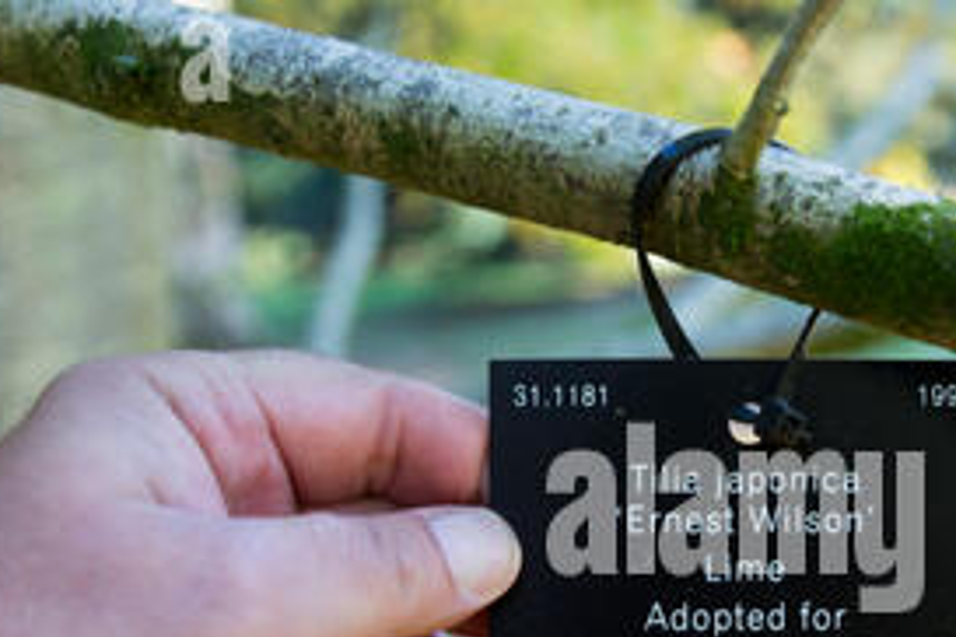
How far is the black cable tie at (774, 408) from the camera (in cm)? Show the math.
Edges: (656, 152), (804, 449)
Physical size ≈ 5.7 cm
Size in pixels = sqrt((804 - 656)^2 + (449 - 152)^2) = 332 px
Focal length ≈ 2240 px
Depth = focal length * physical size / size in pixels = 2240 * 5.7 / 332 = 38.5 cm
